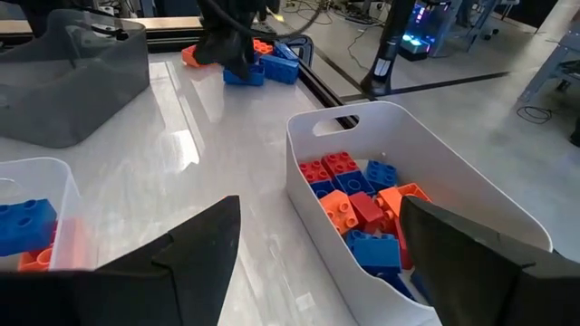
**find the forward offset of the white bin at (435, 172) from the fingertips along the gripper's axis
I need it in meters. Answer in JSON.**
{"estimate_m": 0.170}

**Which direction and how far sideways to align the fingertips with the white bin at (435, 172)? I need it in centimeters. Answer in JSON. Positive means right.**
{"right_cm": 13.3}

